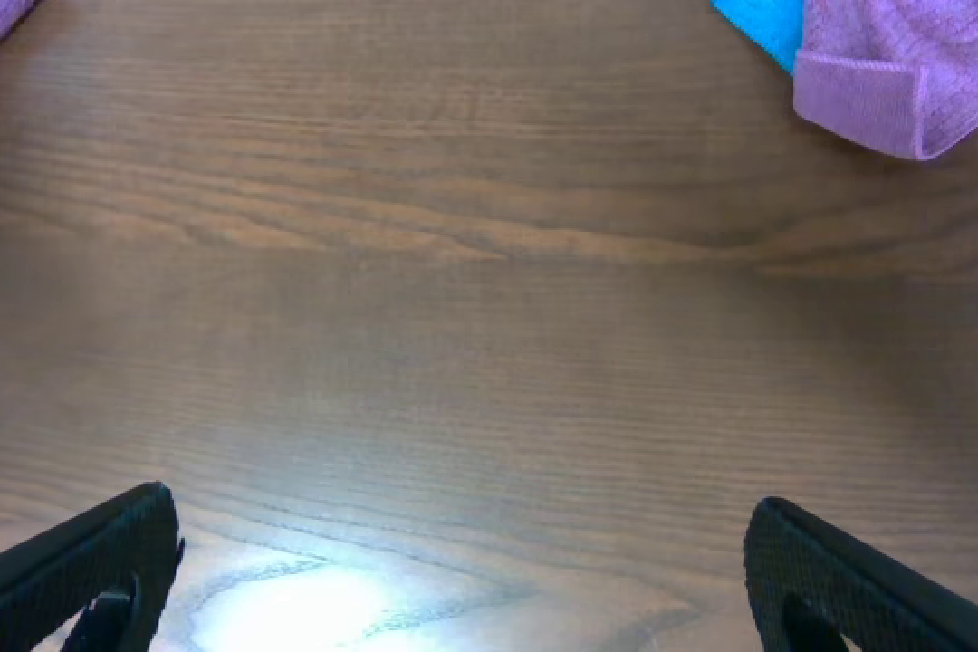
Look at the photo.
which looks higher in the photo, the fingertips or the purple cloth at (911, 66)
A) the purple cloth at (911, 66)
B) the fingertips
A
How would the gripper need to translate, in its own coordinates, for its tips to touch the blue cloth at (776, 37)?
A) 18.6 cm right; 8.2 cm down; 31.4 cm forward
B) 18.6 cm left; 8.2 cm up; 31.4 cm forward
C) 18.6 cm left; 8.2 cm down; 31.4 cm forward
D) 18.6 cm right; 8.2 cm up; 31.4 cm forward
D
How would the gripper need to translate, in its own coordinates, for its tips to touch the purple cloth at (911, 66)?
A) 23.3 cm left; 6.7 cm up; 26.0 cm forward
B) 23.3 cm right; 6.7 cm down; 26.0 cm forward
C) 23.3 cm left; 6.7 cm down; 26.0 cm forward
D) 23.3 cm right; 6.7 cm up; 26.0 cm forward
D
